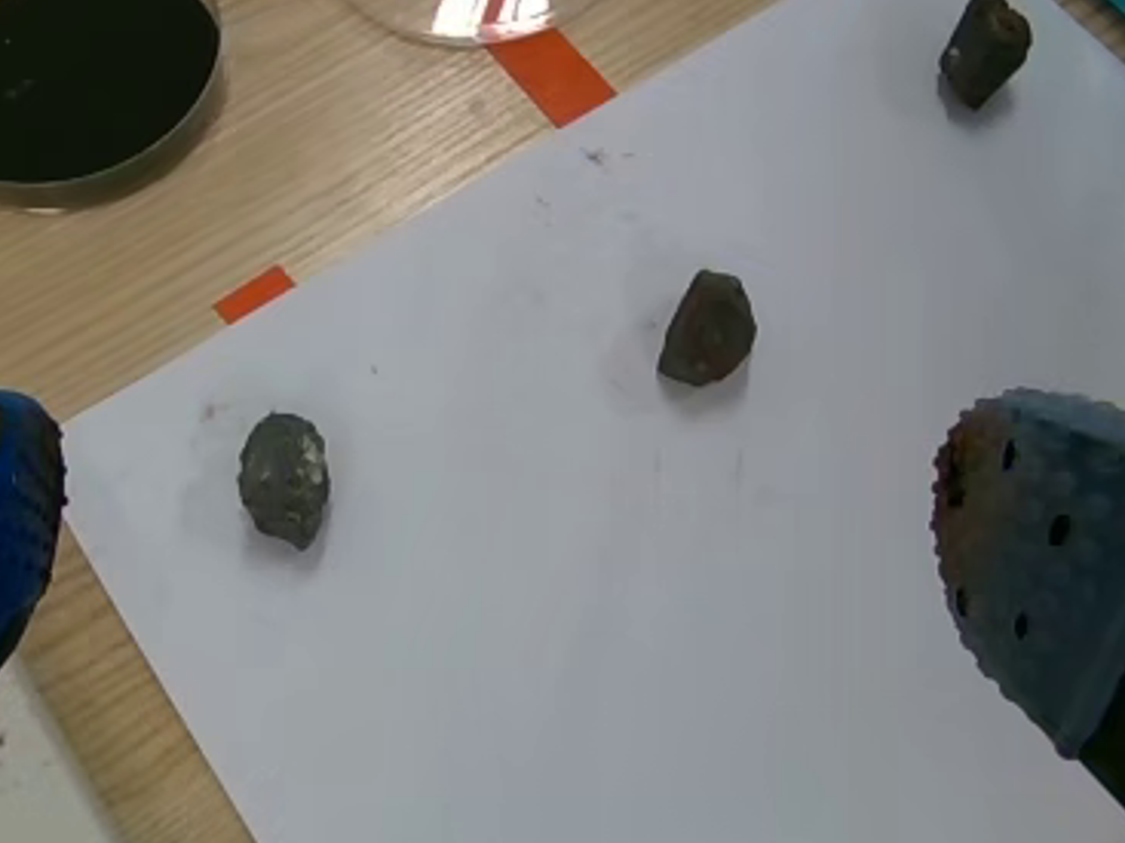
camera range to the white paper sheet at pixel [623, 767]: 25.2 cm.
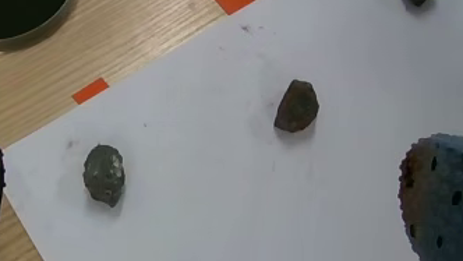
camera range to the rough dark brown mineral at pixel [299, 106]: 27.1 cm.
